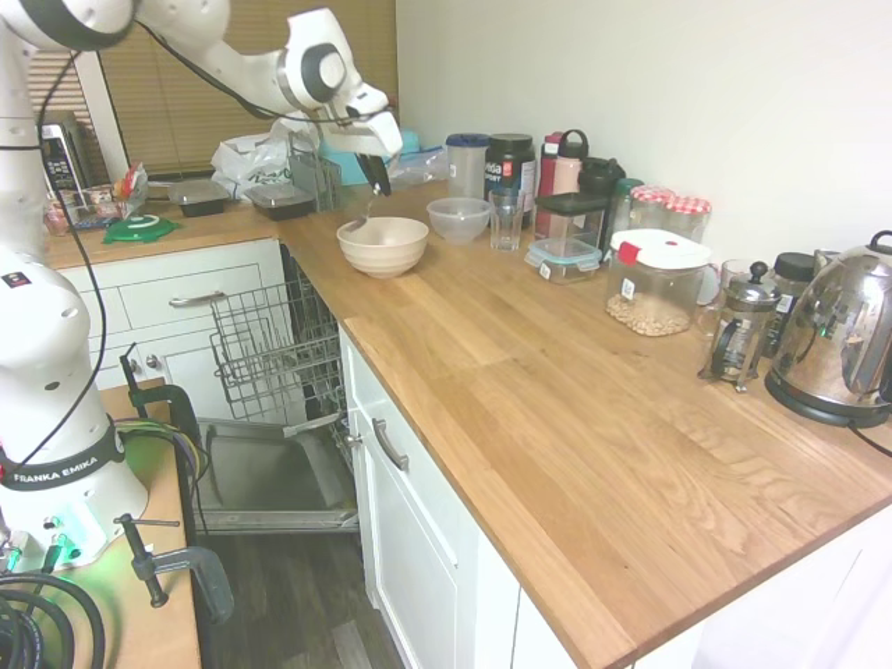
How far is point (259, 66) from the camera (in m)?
0.872
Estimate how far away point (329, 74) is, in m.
0.867
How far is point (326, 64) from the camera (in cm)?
86.0
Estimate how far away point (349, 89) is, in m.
0.952
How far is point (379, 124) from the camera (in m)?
0.955
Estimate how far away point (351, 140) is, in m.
1.039
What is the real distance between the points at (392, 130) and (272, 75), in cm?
21.8
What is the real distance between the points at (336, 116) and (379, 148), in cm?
9.4
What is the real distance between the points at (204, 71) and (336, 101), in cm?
22.4
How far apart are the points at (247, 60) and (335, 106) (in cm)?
15.7
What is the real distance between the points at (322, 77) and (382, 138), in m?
0.149
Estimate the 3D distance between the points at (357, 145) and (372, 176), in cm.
7.4
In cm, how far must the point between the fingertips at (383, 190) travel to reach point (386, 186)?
1.4
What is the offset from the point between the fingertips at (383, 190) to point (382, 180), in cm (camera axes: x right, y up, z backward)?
0.0, 1.3, 2.7
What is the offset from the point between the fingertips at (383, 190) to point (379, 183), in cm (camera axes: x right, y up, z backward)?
-0.5, 0.6, 2.9
